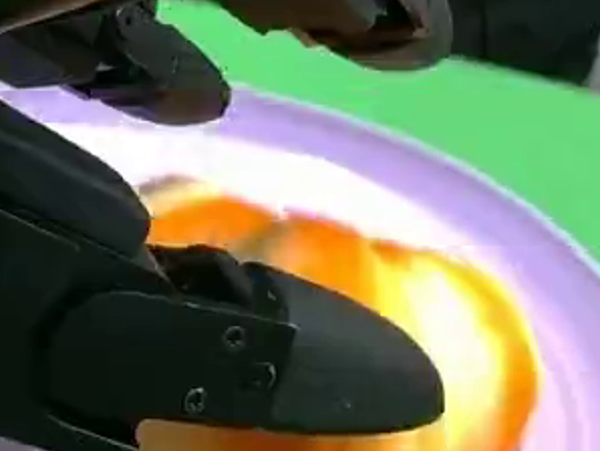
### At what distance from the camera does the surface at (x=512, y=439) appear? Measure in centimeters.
16.2 centimeters

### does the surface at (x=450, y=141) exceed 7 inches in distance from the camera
yep

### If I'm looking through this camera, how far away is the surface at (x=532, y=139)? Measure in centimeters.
39.1 centimeters

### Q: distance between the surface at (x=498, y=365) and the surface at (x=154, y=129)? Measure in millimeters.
137 millimeters

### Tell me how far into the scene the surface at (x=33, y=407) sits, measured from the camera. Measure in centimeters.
9.1 centimeters

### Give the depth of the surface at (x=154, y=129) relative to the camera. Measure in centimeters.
24.9 centimeters

